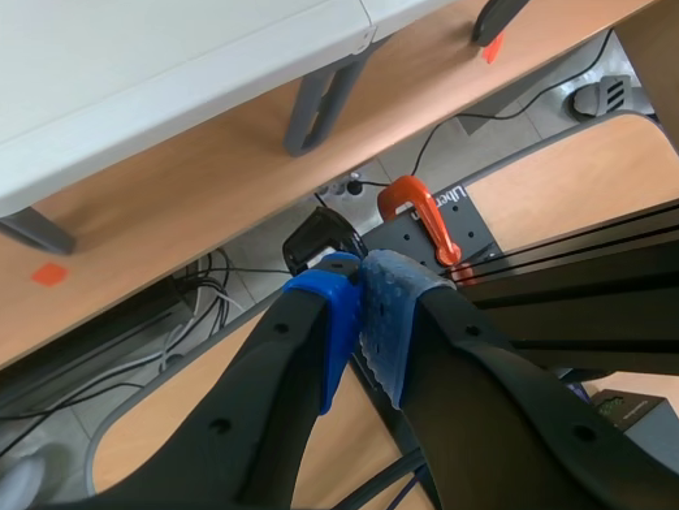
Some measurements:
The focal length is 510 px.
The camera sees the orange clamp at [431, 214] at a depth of 19.2 inches.
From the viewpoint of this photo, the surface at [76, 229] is 17.6 inches away.
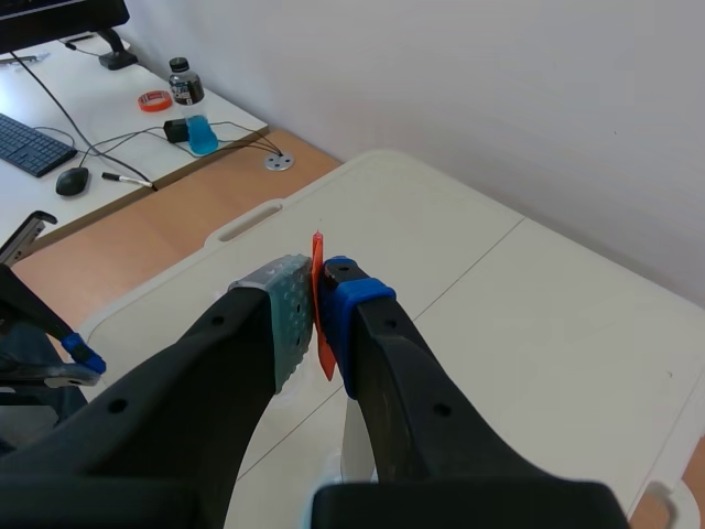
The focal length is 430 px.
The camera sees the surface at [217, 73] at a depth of 48.1 inches.
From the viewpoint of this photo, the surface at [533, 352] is 17.9 inches away.
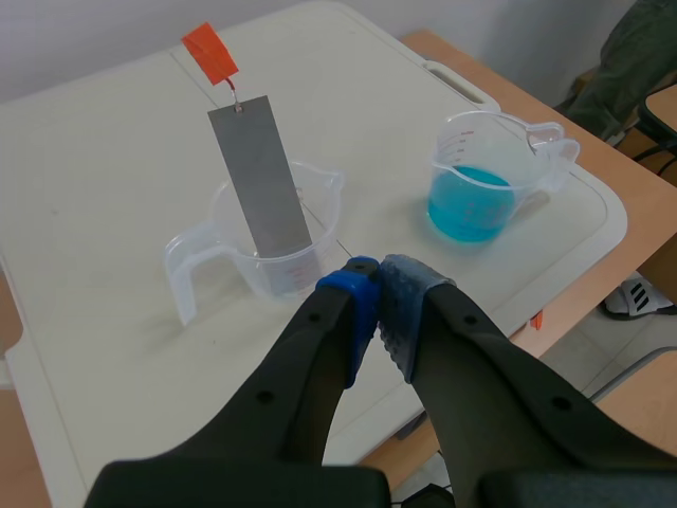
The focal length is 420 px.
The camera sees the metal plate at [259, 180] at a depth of 12.3 inches.
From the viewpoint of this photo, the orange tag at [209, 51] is 10.2 inches away.
